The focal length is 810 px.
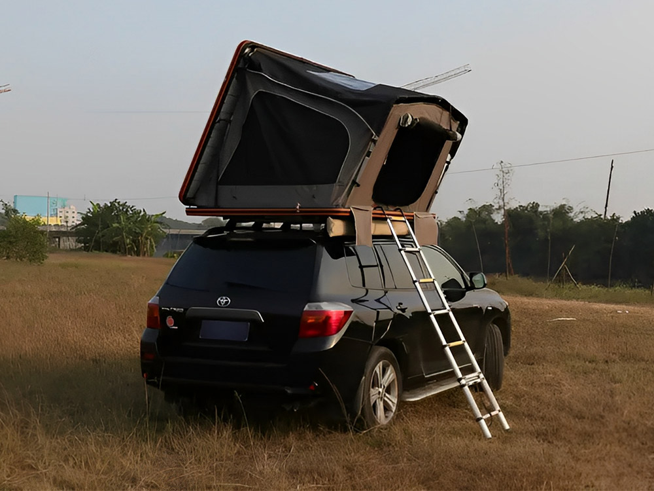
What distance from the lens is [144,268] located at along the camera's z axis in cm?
4309

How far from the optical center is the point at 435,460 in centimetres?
551

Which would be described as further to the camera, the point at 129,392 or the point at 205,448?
the point at 129,392

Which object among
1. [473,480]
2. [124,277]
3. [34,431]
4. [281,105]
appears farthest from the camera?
[124,277]

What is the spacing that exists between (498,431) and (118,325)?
751 centimetres

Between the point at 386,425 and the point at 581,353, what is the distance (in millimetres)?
5292

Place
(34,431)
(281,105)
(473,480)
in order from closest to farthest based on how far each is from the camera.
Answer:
(473,480), (34,431), (281,105)

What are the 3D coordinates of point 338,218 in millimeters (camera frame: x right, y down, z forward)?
(95, -220, 6703)

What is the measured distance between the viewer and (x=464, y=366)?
786cm

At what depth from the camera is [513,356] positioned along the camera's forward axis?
35.6ft

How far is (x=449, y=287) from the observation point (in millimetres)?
8086

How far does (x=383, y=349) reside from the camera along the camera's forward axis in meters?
6.50

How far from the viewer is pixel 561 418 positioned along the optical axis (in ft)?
22.3

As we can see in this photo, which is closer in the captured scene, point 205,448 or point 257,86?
point 205,448

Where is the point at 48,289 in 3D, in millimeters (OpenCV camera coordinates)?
(-6962, 1086, 20156)

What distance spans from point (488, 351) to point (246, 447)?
3.38 meters

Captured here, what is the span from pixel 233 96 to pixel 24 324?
20.4 ft

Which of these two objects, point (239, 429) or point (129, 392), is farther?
point (129, 392)

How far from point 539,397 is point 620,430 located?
1.47 m

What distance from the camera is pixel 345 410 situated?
6035 millimetres

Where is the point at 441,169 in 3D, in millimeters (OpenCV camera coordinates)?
(1270, -836, 8938)

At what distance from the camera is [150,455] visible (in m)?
5.71

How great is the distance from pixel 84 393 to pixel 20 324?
450 cm
